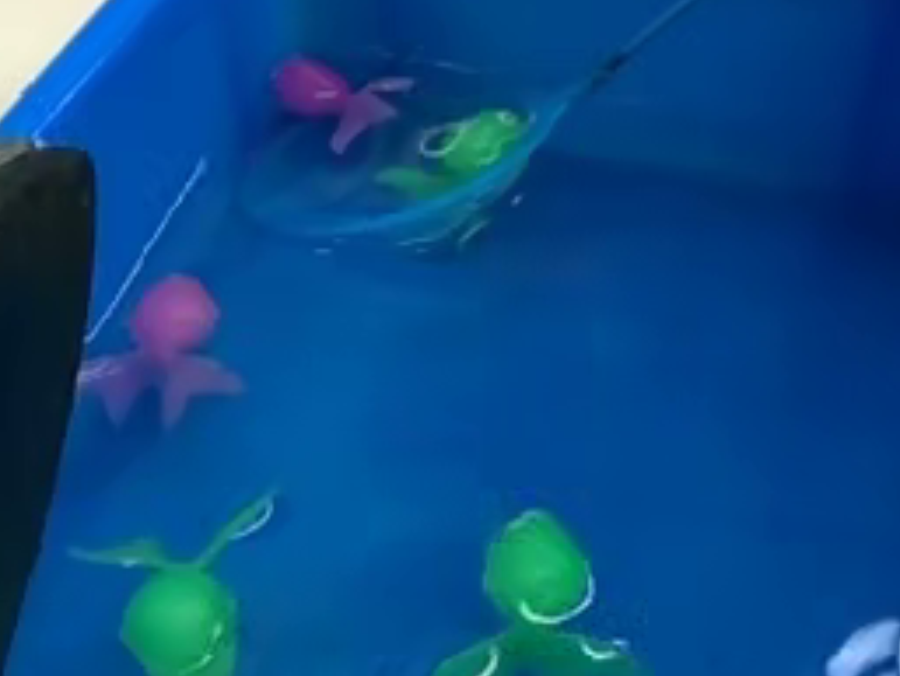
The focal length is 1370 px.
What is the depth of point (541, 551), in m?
0.244
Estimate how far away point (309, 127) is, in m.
0.353
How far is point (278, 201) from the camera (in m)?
0.334
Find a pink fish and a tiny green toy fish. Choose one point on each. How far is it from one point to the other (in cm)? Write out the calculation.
Pink fish: at (313, 89), depth ≈ 34.9 cm
Tiny green toy fish: at (537, 579), depth ≈ 24.1 cm
Gap across the image ≈ 11.2 cm
Depth gap = 34.9 - 24.1 = 10.8 cm
Straight-line distance = √(gap across the image² + depth gap²) = √(11.2² + 10.8²) = 15.6 cm
